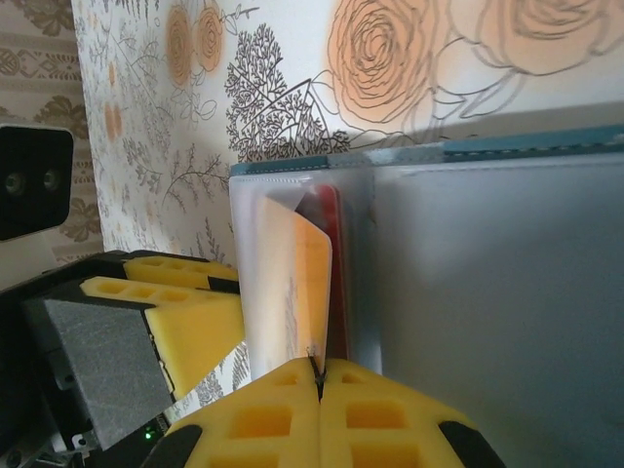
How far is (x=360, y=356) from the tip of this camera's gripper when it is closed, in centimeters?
2.2

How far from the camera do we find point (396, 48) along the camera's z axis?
91 millimetres

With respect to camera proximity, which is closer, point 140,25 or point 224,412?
point 224,412

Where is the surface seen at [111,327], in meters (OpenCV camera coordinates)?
(-0.069, 0.032, 0.128)

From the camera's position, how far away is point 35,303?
0.426ft

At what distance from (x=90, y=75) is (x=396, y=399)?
0.480m

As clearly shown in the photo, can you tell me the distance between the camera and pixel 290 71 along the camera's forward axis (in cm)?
12.6

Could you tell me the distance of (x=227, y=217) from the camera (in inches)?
7.23

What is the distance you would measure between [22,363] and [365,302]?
0.405 ft

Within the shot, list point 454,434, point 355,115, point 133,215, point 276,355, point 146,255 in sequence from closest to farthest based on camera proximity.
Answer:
point 454,434 < point 355,115 < point 276,355 < point 146,255 < point 133,215

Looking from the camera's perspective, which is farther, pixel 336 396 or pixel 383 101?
pixel 383 101

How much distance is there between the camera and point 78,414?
0.470ft

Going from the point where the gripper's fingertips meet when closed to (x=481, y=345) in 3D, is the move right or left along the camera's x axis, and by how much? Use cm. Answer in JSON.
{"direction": "right", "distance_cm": 3.5}

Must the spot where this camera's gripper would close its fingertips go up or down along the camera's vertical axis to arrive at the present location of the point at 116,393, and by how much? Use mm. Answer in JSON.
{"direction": "down", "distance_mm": 21}

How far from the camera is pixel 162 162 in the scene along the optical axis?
0.831 feet

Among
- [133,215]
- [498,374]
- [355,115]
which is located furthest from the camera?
[133,215]

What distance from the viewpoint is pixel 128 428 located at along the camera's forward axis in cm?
13.6

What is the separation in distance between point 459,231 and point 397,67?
4.3 centimetres

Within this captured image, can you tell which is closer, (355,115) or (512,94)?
(512,94)

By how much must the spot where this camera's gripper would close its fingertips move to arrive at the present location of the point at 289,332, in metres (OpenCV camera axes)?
(-0.009, -0.006, 0.021)

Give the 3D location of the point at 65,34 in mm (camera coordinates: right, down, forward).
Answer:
(-329, -263, 497)

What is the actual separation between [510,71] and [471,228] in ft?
0.101

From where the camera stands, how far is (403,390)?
7.3 cm

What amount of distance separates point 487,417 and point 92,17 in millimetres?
452

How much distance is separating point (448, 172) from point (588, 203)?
1.02 inches

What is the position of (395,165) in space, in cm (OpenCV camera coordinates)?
(1.9, -1.6, 9.2)

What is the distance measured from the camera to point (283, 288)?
0.116m
